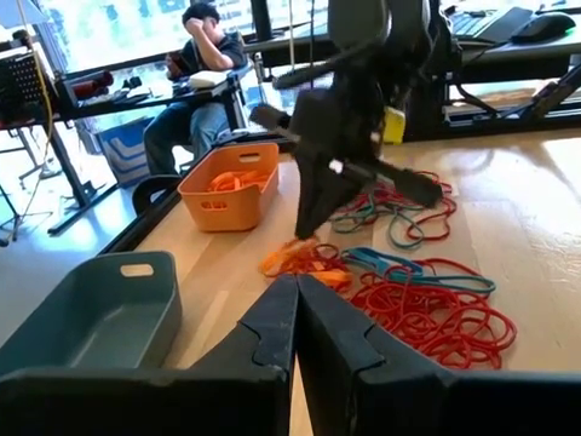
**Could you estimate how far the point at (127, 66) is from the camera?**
I'd estimate 2.790 m.

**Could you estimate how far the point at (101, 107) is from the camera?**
I'd estimate 2.010 m.

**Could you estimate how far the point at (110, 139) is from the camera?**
I'd estimate 2.848 m.

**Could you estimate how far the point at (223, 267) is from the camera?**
I'd estimate 0.411 m.

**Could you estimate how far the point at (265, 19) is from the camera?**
I'd estimate 0.992 m.

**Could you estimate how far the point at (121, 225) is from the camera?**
I'd estimate 2.404 m.

